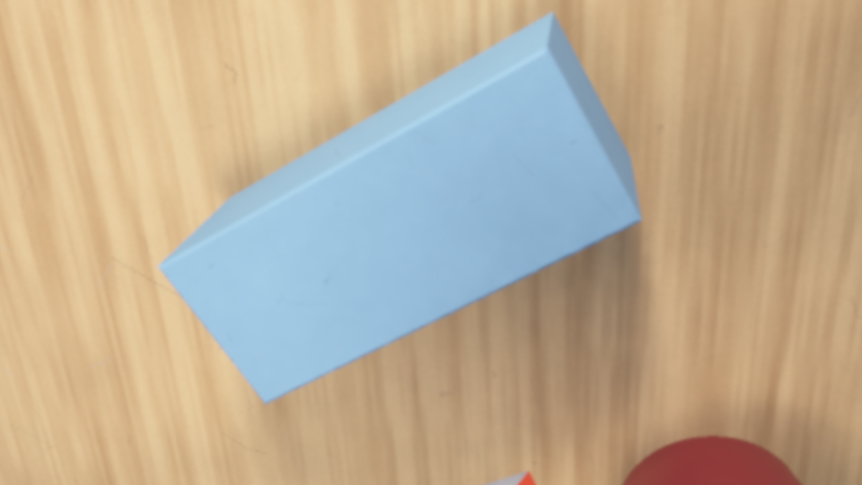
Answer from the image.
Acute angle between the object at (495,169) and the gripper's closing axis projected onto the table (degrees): 30
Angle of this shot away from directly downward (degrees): 25
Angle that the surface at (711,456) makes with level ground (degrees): 80
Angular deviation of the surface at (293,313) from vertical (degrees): 90
